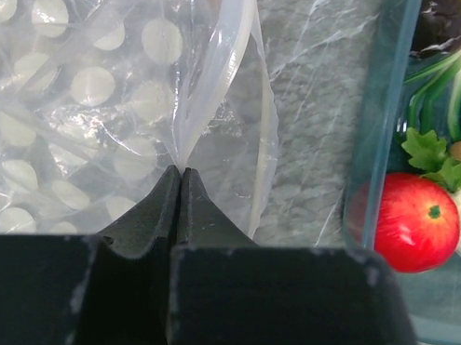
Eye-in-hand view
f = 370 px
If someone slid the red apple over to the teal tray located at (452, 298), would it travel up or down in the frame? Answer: down
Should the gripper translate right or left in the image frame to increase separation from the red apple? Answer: left
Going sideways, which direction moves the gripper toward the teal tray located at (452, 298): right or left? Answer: right
